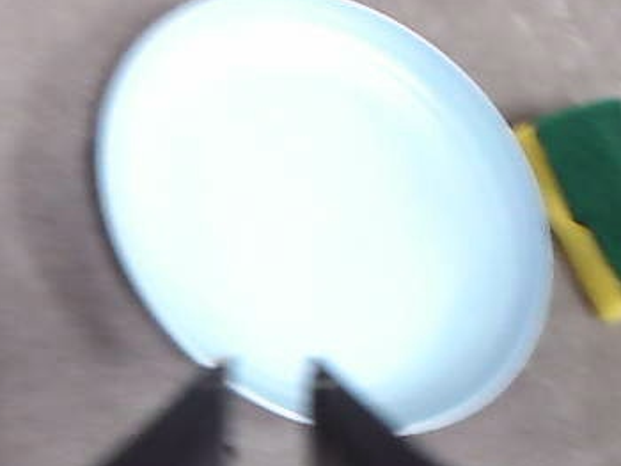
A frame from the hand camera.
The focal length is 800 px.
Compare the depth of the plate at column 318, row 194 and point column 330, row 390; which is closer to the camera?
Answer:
point column 330, row 390
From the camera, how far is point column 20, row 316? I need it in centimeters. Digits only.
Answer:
27.9
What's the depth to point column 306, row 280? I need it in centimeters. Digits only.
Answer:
33.0
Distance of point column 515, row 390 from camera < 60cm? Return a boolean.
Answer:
True
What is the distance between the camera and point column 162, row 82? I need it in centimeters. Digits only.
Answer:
33.4
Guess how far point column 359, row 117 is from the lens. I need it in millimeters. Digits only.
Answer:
378
